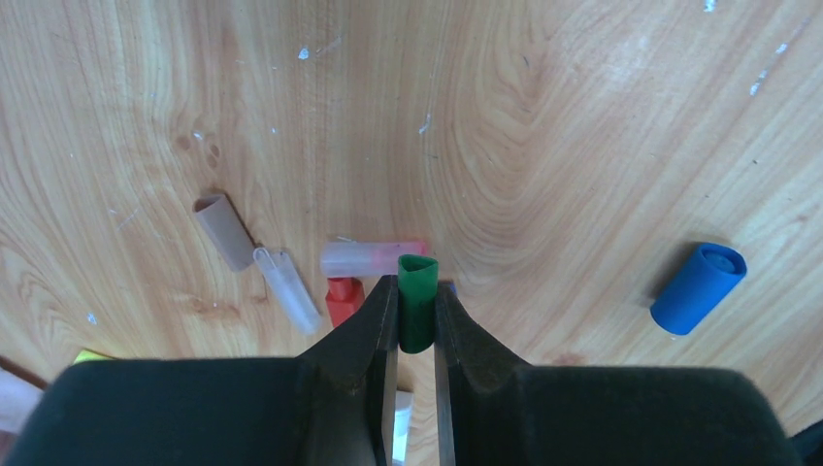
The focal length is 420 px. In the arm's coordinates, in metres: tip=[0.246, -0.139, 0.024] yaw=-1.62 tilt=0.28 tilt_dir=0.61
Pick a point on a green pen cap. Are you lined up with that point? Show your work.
Green pen cap: at (417, 292)
Spot straight below the gripper: (416, 289)
Error right in the picture ≈ 0.003 m
Error up in the picture ≈ 0.017 m
Picture right, in the arm's axes = (cos(yaw), sin(yaw)) = (cos(-1.62), sin(-1.62)) = (-0.049, -0.999)
Picture up, in the arm's axes = (-sin(yaw), cos(yaw)) = (0.999, -0.049)
Move = error right × picture right + error up × picture up = 0.003 × (-0.049, -0.999) + 0.017 × (0.999, -0.049) = (0.017, -0.004) m
Goal = tip + move = (0.246, -0.139) + (0.017, -0.004) = (0.263, -0.143) m
Distance to move = √(0.017² + (-0.004)²) = 0.017 m
Lined up (within 0.02 m)? 0.017 < 0.02, so yes
